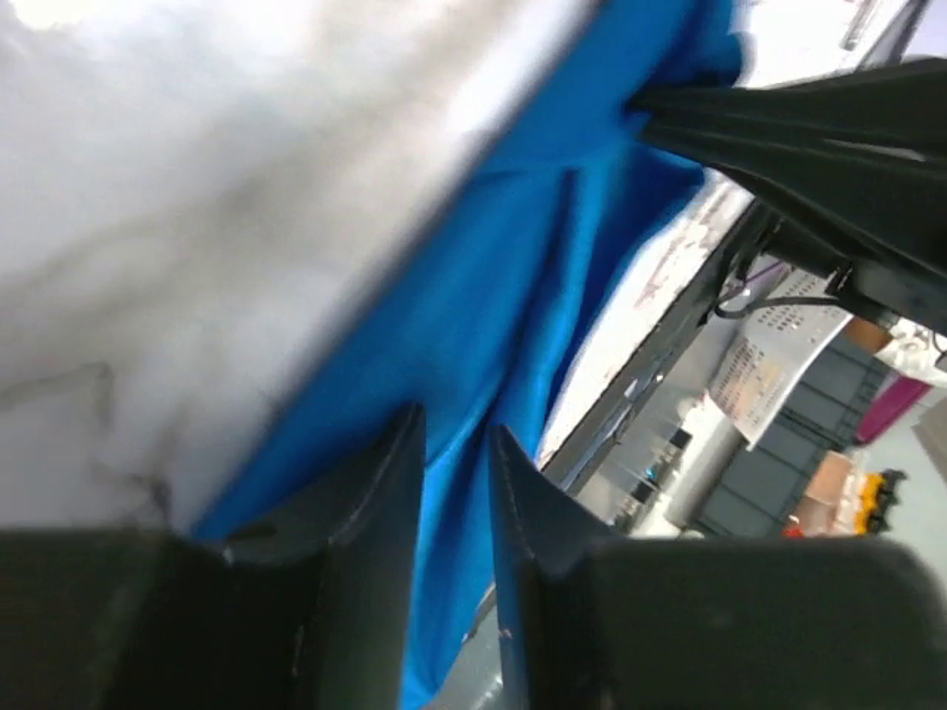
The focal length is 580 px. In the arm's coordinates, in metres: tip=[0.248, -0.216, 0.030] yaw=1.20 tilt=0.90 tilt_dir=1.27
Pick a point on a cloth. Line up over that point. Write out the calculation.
Cloth: at (475, 336)
Where the gripper would land: (429, 419)
Gap right in the image ≈ 0.019 m
Gap up in the image ≈ 0.016 m
Image right, in the arm's axes = (cos(yaw), sin(yaw)) = (cos(1.20), sin(1.20)) = (0.362, 0.932)
Image up, in the arm's axes = (-sin(yaw), cos(yaw)) = (-0.932, 0.362)
Move = gap right * image right + gap up * image up = 0.019 * (0.362, 0.932) + 0.016 * (-0.932, 0.362) = (-0.008, 0.024) m
Target = tip + move = (0.248, -0.216) + (-0.008, 0.024) = (0.240, -0.192) m
Distance to move = sqrt((-0.008)^2 + 0.024^2) = 0.025 m
Lined up to begin with (within 0.02 m)? 0.025 >= 0.02, so no
